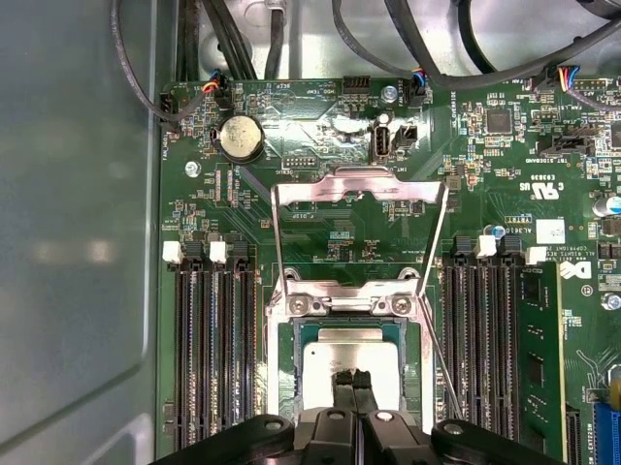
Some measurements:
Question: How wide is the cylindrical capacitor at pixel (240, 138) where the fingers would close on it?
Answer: 22 mm.

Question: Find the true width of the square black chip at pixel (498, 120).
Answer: 11 mm.

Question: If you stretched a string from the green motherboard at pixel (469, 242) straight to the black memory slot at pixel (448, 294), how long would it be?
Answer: 29 mm.

